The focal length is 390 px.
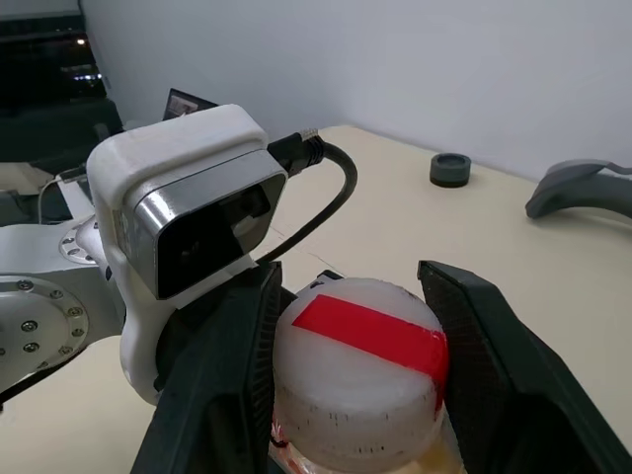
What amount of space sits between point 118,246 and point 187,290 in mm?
33

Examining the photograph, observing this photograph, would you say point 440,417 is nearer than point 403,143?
Yes

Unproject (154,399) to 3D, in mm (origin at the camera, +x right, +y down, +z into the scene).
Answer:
(-64, 65, 158)

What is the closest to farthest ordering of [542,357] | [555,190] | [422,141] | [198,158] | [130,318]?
[542,357] < [198,158] < [130,318] < [555,190] < [422,141]

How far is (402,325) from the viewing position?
0.268ft

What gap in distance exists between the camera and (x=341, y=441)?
0.244ft

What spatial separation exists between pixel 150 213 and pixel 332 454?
0.069 meters

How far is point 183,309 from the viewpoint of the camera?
5.71 inches

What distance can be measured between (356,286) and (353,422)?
31 mm

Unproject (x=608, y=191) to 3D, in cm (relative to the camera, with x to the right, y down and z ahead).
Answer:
(34.8, -5.6, 45.2)

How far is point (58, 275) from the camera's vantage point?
0.173m

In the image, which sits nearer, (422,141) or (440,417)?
(440,417)

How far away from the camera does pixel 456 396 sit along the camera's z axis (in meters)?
0.077

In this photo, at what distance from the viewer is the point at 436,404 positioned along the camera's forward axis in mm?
76

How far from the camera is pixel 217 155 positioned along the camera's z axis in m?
0.109

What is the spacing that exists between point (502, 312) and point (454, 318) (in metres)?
0.010

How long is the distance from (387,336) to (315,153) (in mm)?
89

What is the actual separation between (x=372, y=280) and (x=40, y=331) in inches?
6.45

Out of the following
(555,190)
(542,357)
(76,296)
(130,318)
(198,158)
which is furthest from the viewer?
(555,190)

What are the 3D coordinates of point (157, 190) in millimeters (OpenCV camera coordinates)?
(-39, -12, 99)

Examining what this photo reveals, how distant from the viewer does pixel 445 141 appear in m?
0.711

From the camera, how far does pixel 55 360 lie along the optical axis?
0.188 m

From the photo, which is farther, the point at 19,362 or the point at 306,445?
the point at 19,362
